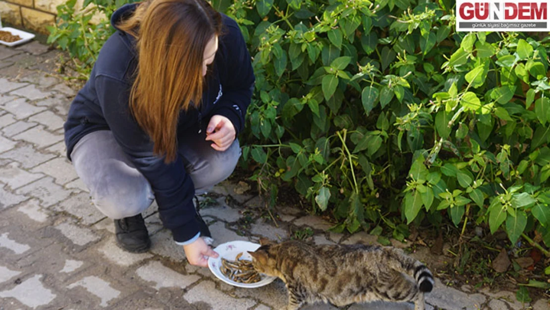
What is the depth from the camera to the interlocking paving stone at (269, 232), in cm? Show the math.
Edges: (251, 227), (288, 235)
True size across the line of sight ≈ 24.5 cm
Size in the image = √((288 − 251)² + (235 − 227)²) = 38 px
Focal length ≈ 680 px
Distance from the camera = focal length × true size / size in the image = 680 × 24.5 / 38 = 438.4 cm
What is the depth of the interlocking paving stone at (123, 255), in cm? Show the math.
Edges: (97, 250), (152, 256)
True size across the line of sight ≈ 34.4 cm
Size in the image = √((152 − 97)² + (256 − 250)²) = 55 px
Distance from the camera = focal length × true size / size in the image = 680 × 34.4 / 55 = 425.3 cm
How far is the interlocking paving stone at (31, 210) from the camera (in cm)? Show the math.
Edges: (22, 204), (46, 220)
True size across the line of sight ≈ 19.9 cm
Size in the image = √((46 − 22)² + (220 − 204)²) = 29 px
Distance from the camera = focal length × true size / size in the image = 680 × 19.9 / 29 = 466.6 cm
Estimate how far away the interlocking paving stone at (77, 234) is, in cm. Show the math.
Edges: (55, 225), (98, 239)
True size across the line of sight ≈ 29.3 cm
Size in the image = √((98 − 55)² + (239 − 225)²) = 45 px
Distance from the camera = focal length × true size / size in the image = 680 × 29.3 / 45 = 442.8 cm
